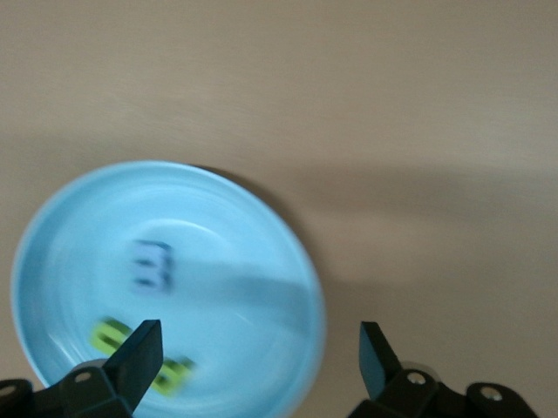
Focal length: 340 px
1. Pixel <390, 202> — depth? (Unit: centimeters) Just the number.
21.7
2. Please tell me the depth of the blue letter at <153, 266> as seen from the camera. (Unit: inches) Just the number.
9.0
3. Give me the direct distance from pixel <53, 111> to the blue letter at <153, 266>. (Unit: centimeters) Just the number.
12.2
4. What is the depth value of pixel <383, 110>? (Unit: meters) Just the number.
0.208
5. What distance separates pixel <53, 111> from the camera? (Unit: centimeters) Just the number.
22.1
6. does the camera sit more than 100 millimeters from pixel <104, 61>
Yes
